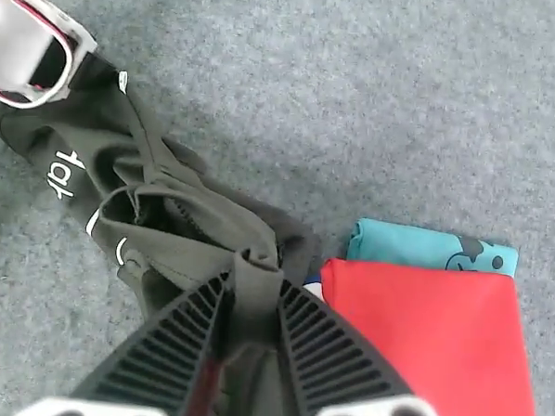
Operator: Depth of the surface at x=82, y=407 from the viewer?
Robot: About 0.072 m from the camera.
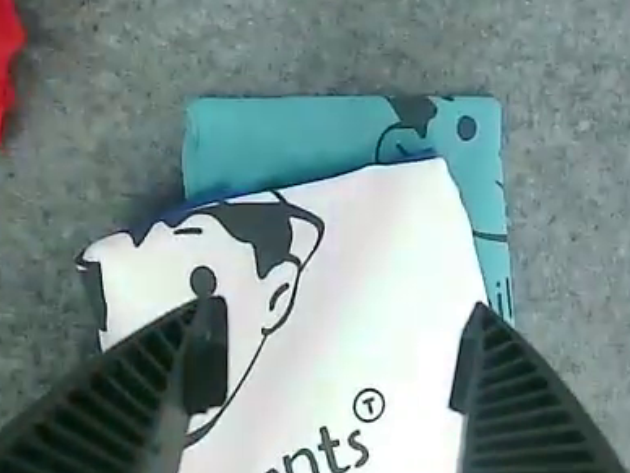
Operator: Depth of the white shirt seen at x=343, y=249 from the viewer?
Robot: About 0.266 m from the camera.
